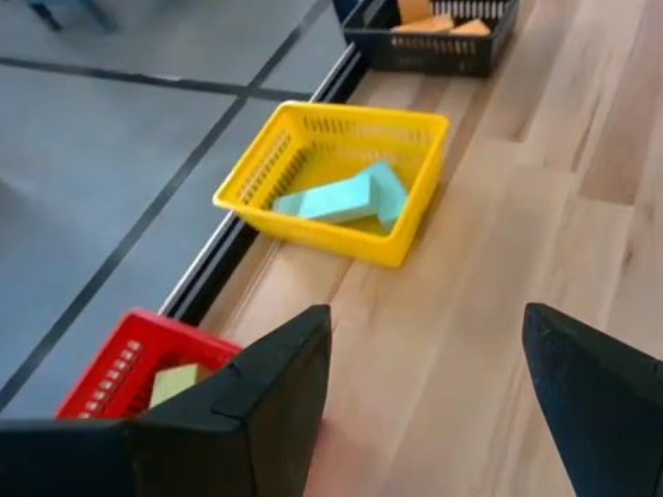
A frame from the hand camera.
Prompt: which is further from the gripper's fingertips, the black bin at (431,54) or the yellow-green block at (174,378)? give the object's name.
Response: the black bin

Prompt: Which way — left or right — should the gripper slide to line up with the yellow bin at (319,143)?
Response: left

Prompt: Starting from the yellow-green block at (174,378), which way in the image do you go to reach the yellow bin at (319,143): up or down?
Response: up

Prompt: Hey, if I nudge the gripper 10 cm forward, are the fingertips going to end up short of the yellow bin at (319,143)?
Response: yes

